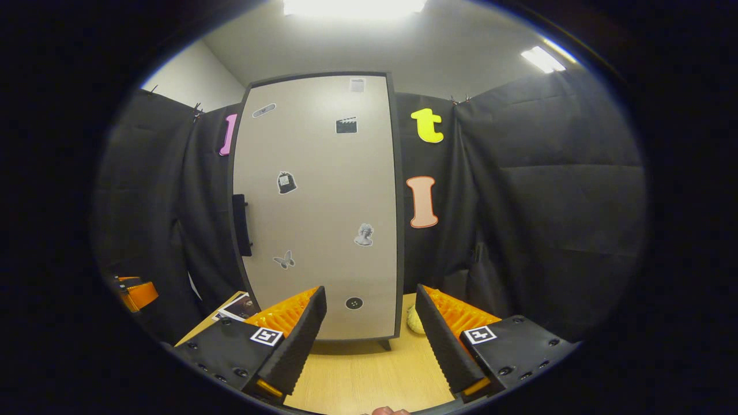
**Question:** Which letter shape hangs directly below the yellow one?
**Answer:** A peach-coloured letter that looks like a capital I hangs below it.

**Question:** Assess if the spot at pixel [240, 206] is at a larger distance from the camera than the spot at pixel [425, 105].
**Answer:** no

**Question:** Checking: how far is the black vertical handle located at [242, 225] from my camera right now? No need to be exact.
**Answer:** The black vertical handle located at [242, 225] has a depth from the camera of 31 cm.

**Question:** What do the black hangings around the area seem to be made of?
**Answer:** They seem to be made of fabric.

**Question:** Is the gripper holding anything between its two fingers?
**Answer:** No, the fingers are open with nothing held between them.

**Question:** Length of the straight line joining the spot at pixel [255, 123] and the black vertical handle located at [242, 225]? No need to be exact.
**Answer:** The spot at pixel [255, 123] and the black vertical handle located at [242, 225] sit about 27 cm from each other.

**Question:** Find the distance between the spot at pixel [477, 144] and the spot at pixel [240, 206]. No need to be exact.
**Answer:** The actual distance between the spot at pixel [477, 144] and the spot at pixel [240, 206] is close to 120 cm.

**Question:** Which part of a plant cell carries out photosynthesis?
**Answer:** The chloroplast

